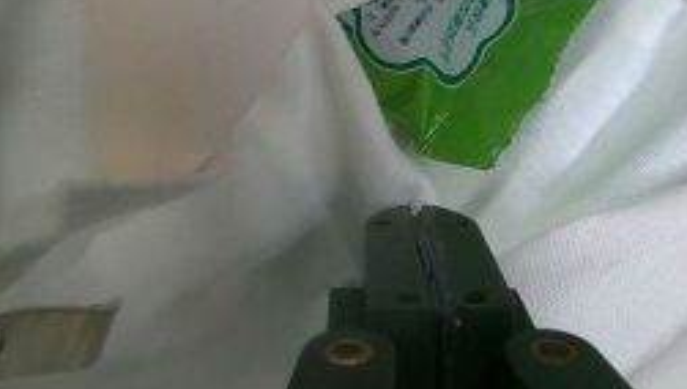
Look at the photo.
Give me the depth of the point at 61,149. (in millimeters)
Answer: roughly 98 mm
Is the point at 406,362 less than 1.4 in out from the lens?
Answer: no
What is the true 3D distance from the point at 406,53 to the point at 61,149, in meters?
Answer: roughly 0.070 m
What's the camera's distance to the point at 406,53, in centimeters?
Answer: roughly 12.7 cm
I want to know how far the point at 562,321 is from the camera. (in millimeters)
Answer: roughly 117 mm
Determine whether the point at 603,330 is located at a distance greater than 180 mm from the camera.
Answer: no
